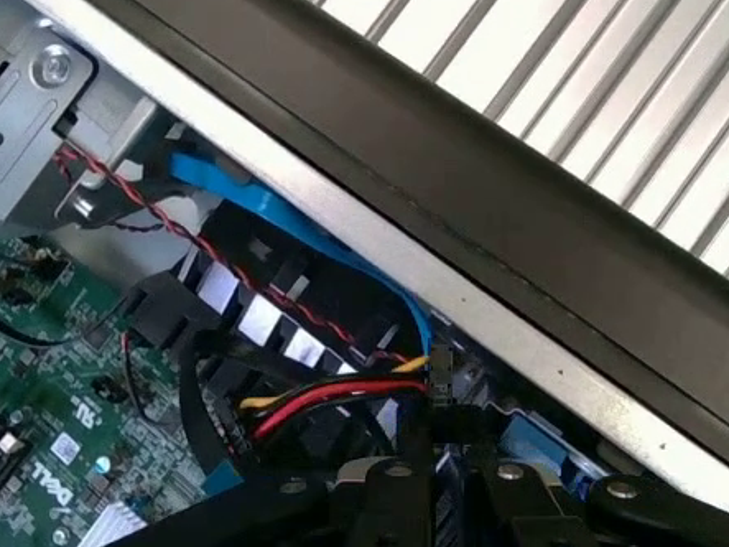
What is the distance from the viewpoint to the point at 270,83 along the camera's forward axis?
17.2 cm

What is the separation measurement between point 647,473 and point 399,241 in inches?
3.22

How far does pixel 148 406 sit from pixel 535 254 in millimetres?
244

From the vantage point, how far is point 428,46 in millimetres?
349

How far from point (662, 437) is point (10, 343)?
1.076 ft

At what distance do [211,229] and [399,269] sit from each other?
0.109 metres

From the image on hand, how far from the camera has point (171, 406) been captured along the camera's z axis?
331 mm

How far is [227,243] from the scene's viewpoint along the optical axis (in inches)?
9.66

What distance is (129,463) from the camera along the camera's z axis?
333 mm

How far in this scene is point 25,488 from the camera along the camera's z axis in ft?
1.122

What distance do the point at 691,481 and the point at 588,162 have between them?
0.706 feet

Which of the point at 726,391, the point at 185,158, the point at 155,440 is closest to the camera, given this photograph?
the point at 726,391

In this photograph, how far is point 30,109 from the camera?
26.6 centimetres

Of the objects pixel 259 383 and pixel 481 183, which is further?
pixel 259 383

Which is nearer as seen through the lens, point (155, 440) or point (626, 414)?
point (626, 414)

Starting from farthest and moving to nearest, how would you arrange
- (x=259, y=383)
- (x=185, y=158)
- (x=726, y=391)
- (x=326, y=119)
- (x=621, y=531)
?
1. (x=259, y=383)
2. (x=185, y=158)
3. (x=326, y=119)
4. (x=726, y=391)
5. (x=621, y=531)

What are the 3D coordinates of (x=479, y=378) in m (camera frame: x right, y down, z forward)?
(0.033, 0.030, 0.186)

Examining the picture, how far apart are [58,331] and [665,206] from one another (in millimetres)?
321

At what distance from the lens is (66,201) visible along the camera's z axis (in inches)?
7.50

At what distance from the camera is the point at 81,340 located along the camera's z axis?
0.344 metres

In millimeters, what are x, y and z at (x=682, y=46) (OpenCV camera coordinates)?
(167, -119, 326)

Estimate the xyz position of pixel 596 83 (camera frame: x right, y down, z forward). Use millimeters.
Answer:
(122, -100, 332)

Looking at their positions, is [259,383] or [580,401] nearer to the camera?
[580,401]
